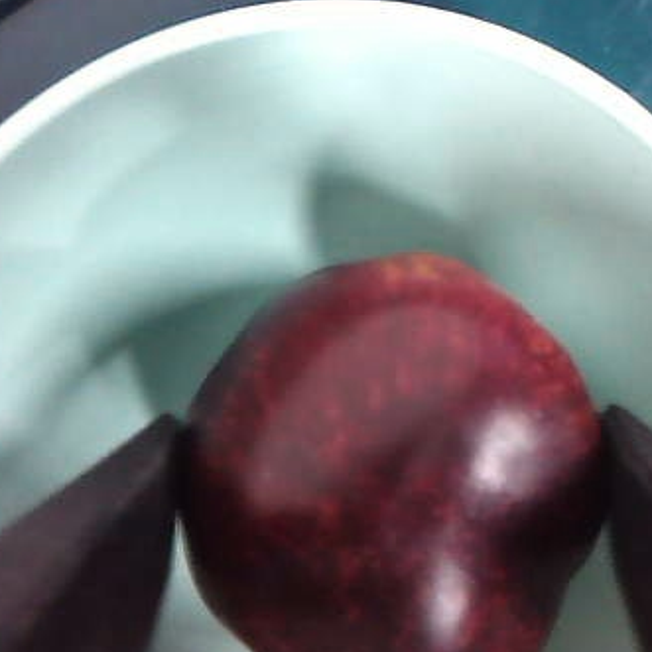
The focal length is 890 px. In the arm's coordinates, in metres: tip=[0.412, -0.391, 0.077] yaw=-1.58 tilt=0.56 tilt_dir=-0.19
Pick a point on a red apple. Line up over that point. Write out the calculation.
Red apple: pixel (394, 456)
Going straight down, the gripper lands at: (402, 436)
Offset right in the picture ≈ -0.004 m
Offset up in the picture ≈ -0.001 m
Picture right, in the arm's axes = (cos(yaw), sin(yaw)) = (cos(-1.58), sin(-1.58)) = (-0.009, -1.000)
Picture up, in the arm's axes = (-sin(yaw), cos(yaw)) = (1.000, -0.009)
Move = offset right × picture right + offset up × picture up = -0.004 × (-0.009, -1.000) + (-0.001) × (1.000, -0.009) = (-0.001, 0.004) m
Target = tip + move = (0.412, -0.391) + (-0.001, 0.004) = (0.411, -0.387) m
Distance to move = √((-0.001)² + 0.004²) = 0.004 m
Already lined up (within 0.02 m)? 0.004 < 0.02, so yes
